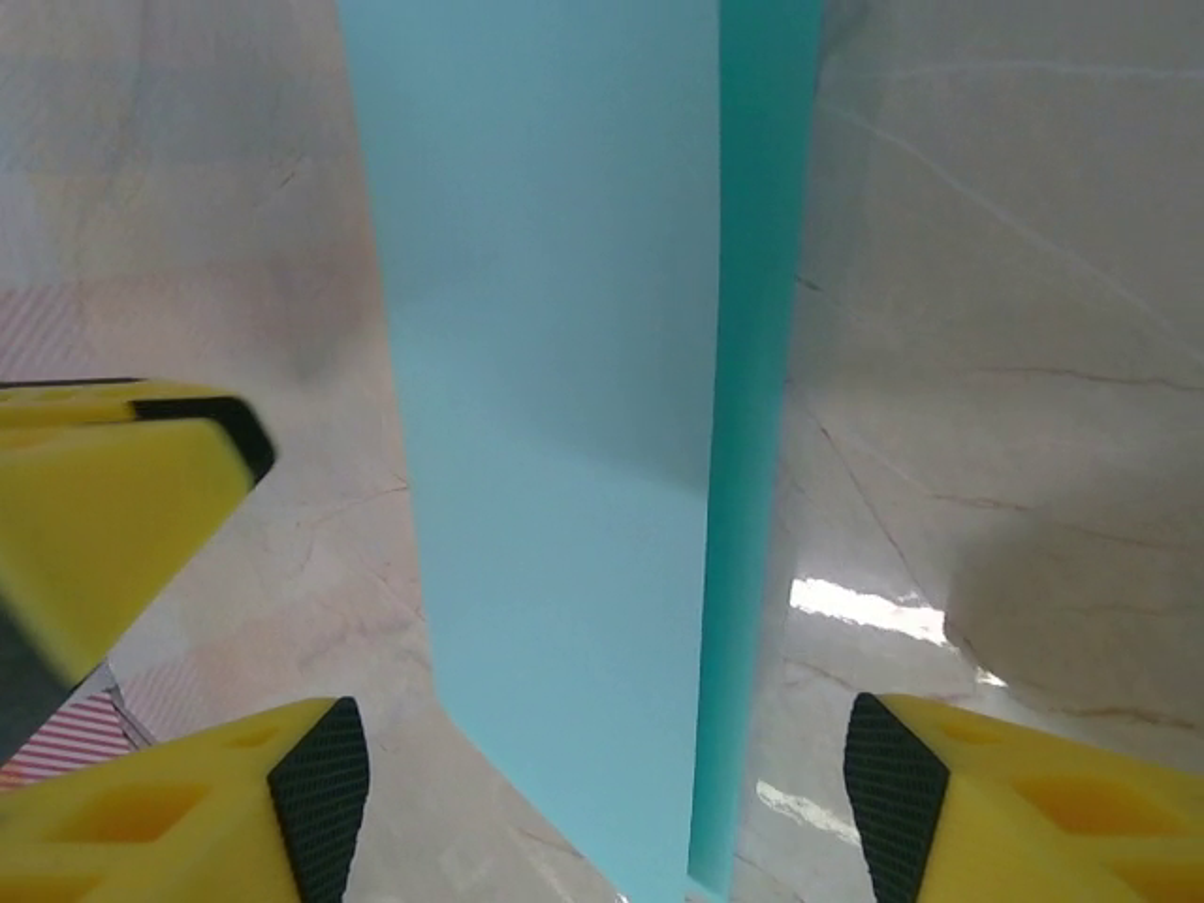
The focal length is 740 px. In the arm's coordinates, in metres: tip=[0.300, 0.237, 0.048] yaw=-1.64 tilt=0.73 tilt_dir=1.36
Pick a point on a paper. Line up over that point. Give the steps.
Paper: pixel (544, 377)
Where the gripper would land: (760, 606)
Offset right in the image ≈ -0.046 m
Offset up in the image ≈ 0.030 m
Image right, in the arm's axes = (cos(yaw), sin(yaw)) = (cos(-1.64), sin(-1.64)) = (-0.069, -0.998)
Image up, in the arm's axes = (-sin(yaw), cos(yaw)) = (0.998, -0.069)
Move = offset right · image right + offset up · image up = -0.046 · (-0.069, -0.998) + 0.030 · (0.998, -0.069) = (0.033, 0.044) m
Target = tip + move = (0.300, 0.237) + (0.033, 0.044) = (0.333, 0.281) m
Distance to move = √(0.033² + 0.044²) = 0.055 m
Already lined up (within 0.02 m)? 0.055 ≥ 0.02, so no
